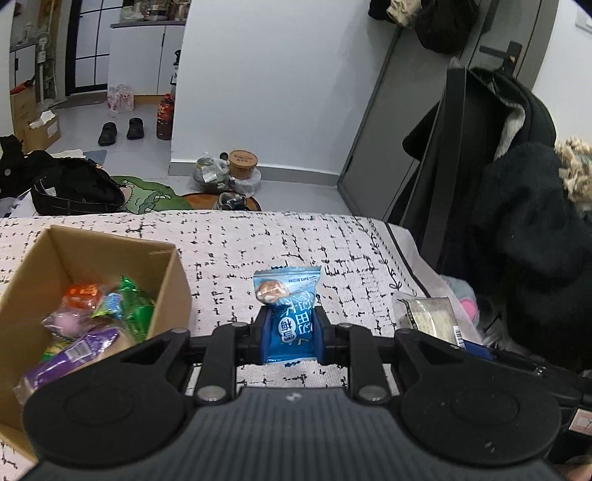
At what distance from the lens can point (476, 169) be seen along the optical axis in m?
0.35

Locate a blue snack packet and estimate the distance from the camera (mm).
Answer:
(289, 300), 147 mm

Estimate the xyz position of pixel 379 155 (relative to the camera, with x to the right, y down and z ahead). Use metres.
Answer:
(0.404, -0.432, 1.205)

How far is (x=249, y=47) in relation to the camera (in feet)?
3.06

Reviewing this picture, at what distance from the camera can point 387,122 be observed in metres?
1.13

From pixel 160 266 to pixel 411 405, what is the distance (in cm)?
23.3

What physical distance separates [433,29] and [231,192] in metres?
1.10

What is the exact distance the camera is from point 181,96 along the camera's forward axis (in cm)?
101.4

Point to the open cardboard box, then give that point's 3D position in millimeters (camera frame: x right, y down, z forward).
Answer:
(168,274), at (-96, 21, 197)

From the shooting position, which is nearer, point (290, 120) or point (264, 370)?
point (264, 370)

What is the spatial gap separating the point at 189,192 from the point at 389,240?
1000 millimetres

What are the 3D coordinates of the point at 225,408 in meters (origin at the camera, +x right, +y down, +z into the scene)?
(-0.015, 0.037, 0.054)

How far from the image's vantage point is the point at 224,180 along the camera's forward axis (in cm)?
119.1

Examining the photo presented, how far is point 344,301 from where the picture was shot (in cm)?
34.4

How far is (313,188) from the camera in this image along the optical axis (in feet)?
4.89

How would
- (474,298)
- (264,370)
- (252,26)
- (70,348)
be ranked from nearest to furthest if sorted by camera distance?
(70,348)
(264,370)
(474,298)
(252,26)

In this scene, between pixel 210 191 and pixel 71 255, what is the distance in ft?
3.35

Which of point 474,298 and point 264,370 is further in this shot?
point 474,298

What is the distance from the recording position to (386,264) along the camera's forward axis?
39.3 centimetres
